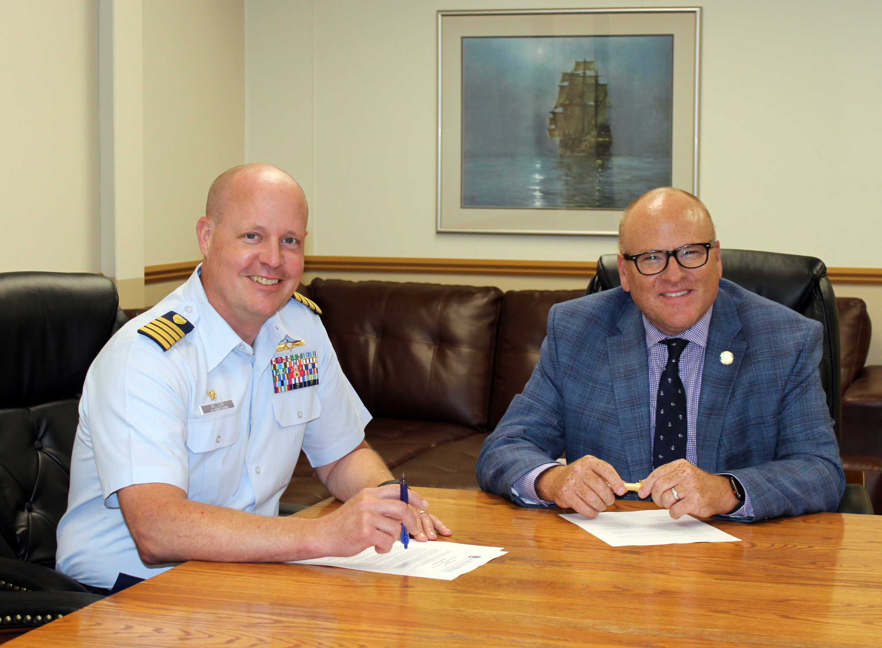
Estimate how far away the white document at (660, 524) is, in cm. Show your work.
Opposite edges: (559, 514), (739, 540)
Physical size: about 31.5 cm
Apparent size = sqrt((739 - 559)^2 + (540 - 514)^2) = 182 px
Focal length: about 820 px
Depth = focal length * physical size / apparent size = 820 * 31.5 / 182 = 141.9 cm
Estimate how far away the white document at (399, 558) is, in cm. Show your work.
Opposite edges: (293, 562), (505, 553)
Physical size: about 32.4 cm
Apparent size = sqrt((505 - 293)^2 + (562 - 553)^2) = 212 px
Depth = focal length * physical size / apparent size = 820 * 32.4 / 212 = 125.3 cm
